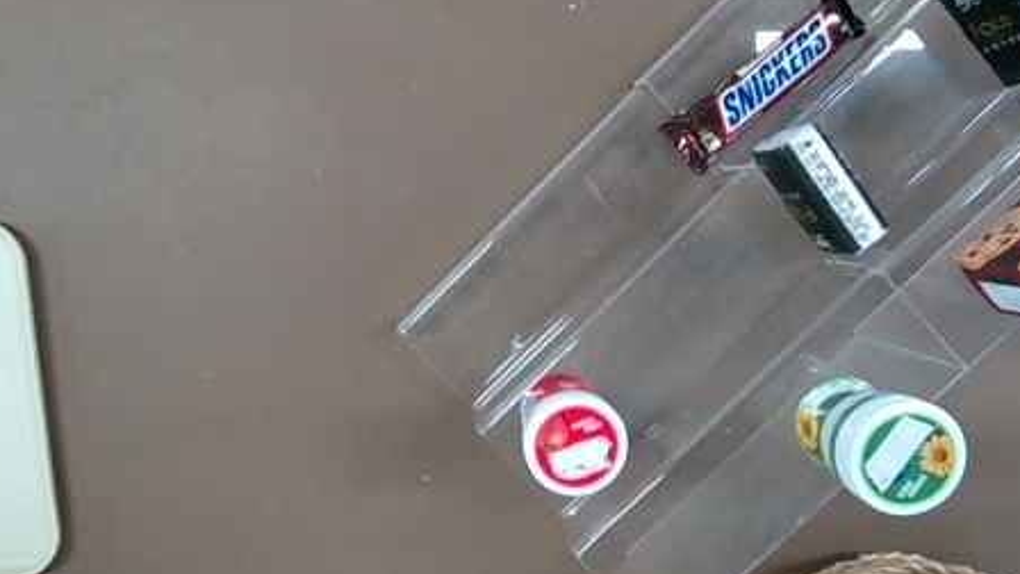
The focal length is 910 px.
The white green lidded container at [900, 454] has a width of 0.047 meters.
